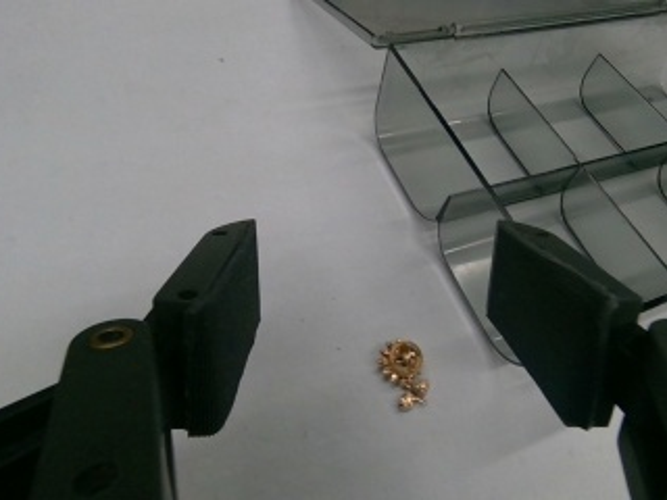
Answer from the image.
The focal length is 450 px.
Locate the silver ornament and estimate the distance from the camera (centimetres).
There isn't a silver ornament in this view.

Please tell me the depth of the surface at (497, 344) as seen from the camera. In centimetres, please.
It's roughly 15.7 centimeters from the lens.

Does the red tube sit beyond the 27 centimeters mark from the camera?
I can't tell, because I don't see any red tube.

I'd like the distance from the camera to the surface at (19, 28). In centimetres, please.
I'd estimate 21.5 centimeters.

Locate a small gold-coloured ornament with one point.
(401, 373)

